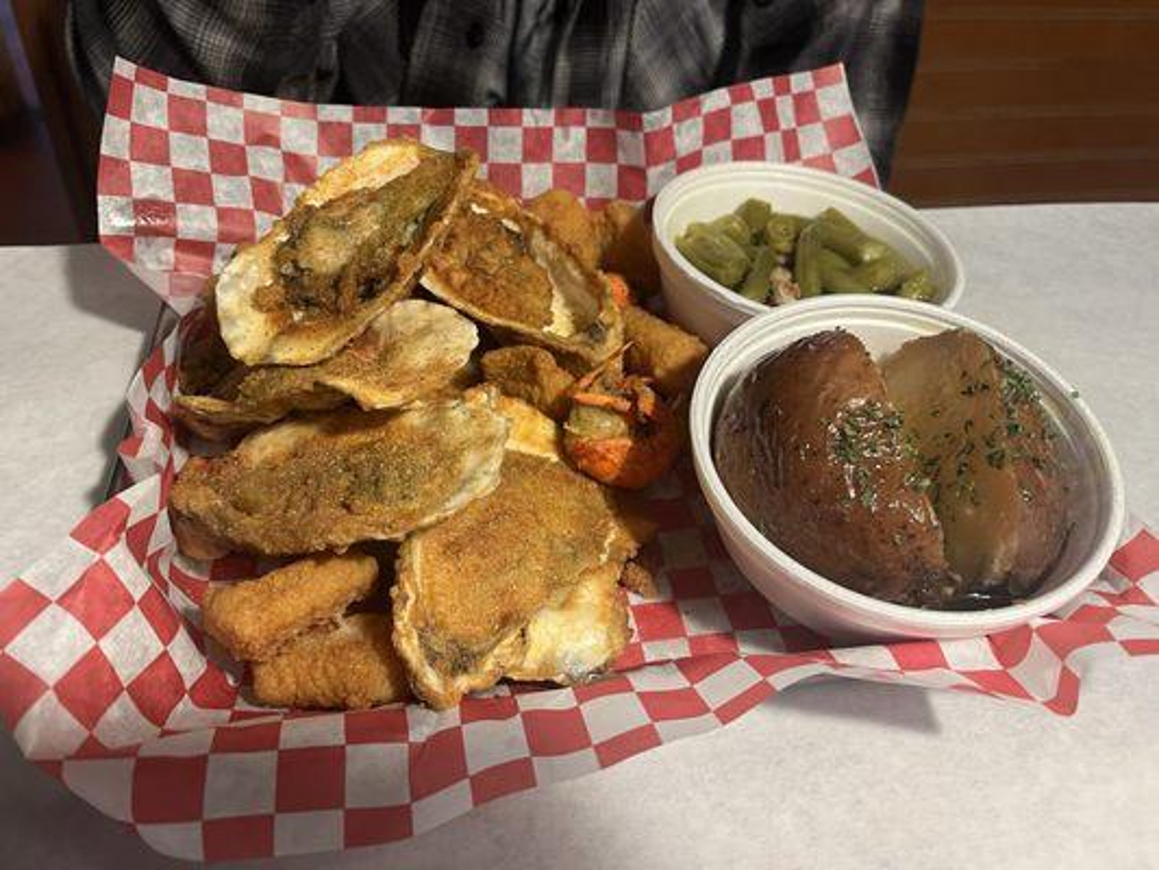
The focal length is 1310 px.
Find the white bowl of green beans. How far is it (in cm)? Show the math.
Pixel: (788, 244)
Opposite edges: (653, 240), (953, 249)
Size in pixels = sqrt((953 - 653)^2 + (249 - 240)^2) = 300 px
True size: about 10.4 cm
Depth = focal length * true size / size in pixels = 1310 * 10.4 / 300 = 45.4 cm
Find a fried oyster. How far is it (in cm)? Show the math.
Pixel: (340, 479)
Opposite edges: (175, 518), (505, 436)
Size in pixels = sqrt((505 - 175)^2 + (518 - 436)^2) = 340 px
True size: about 9.1 cm
Depth = focal length * true size / size in pixels = 1310 * 9.1 / 340 = 35.1 cm
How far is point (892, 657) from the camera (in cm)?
32.8
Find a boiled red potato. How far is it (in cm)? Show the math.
Pixel: (831, 470)
Opposite edges: (762, 362), (916, 601)
Size in pixels = sqrt((916 - 762)^2 + (601 - 362)^2) = 284 px
True size: about 7.2 cm
Depth = focal length * true size / size in pixels = 1310 * 7.2 / 284 = 33.2 cm
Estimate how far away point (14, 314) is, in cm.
43.4
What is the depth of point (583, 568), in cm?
35.5
